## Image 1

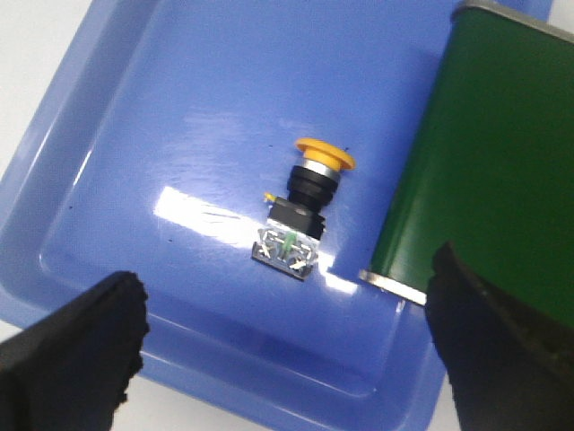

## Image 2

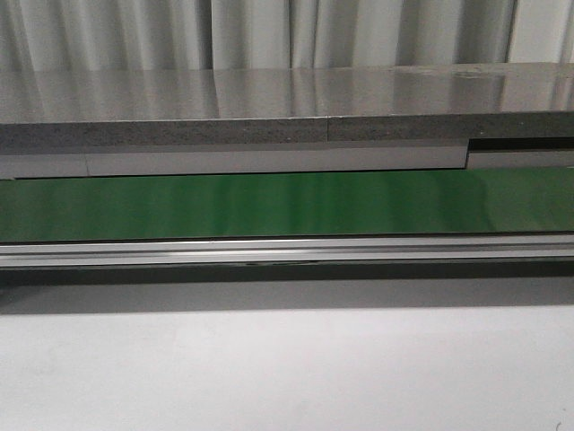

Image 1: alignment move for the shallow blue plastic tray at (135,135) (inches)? 3.6 to the left and 0.4 up
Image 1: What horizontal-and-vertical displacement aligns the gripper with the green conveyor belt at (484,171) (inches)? 3.7 to the right and 0.4 up
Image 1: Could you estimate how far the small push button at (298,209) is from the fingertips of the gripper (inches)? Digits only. 5.3
